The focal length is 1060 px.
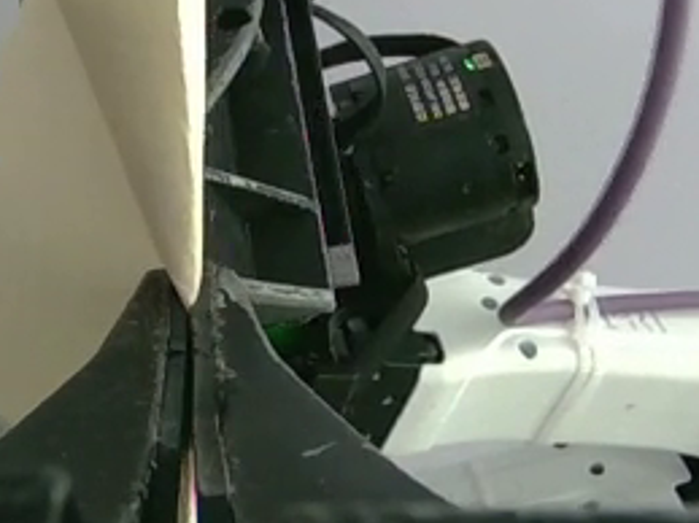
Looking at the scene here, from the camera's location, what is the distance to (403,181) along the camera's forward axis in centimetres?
32.5

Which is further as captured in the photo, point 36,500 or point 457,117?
point 457,117

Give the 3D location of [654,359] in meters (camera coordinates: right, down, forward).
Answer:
(0.111, 0.035, 0.419)

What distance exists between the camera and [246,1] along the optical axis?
230 mm

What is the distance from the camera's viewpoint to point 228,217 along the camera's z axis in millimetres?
223

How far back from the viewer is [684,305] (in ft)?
1.465

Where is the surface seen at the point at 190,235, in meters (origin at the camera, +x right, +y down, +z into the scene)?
(-0.021, -0.003, 0.135)

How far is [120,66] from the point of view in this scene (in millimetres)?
124

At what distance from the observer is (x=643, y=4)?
2.349 feet

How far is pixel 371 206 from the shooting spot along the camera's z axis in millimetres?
326

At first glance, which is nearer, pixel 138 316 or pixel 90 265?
pixel 138 316

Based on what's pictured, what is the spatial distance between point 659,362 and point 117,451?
363mm

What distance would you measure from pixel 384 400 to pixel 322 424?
0.290m

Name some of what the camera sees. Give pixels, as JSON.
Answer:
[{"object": "letter", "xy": [90, 117]}]

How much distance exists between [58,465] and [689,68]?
717mm

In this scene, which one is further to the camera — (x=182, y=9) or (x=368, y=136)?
(x=368, y=136)

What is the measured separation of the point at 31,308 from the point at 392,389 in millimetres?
231

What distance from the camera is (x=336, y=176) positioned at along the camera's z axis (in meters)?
0.266
